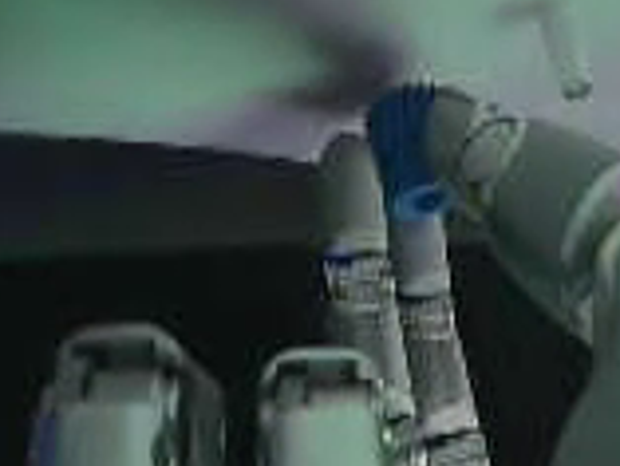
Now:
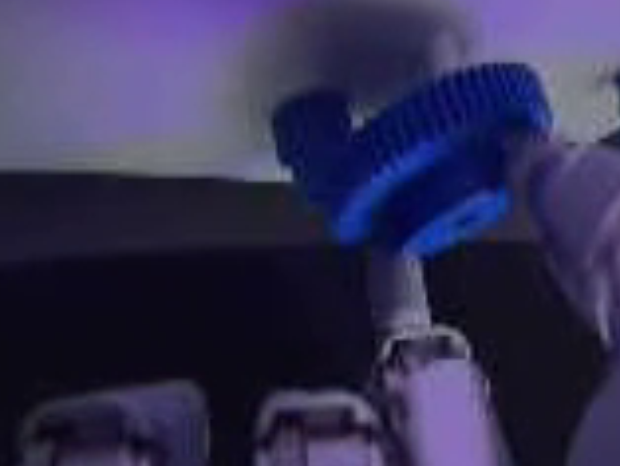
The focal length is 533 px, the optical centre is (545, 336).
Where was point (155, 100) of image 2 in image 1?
[225, 58]
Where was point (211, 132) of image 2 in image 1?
[282, 105]
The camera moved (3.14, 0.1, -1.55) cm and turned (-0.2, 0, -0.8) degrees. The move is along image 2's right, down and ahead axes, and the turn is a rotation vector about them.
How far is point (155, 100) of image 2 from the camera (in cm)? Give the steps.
In image 1: (225, 58)
Lens distortion: too large to triangulate
Depth ~ 10.1 cm
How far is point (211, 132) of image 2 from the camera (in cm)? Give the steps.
In image 1: (282, 105)
Lens distortion: too large to triangulate
Depth ~ 12.4 cm
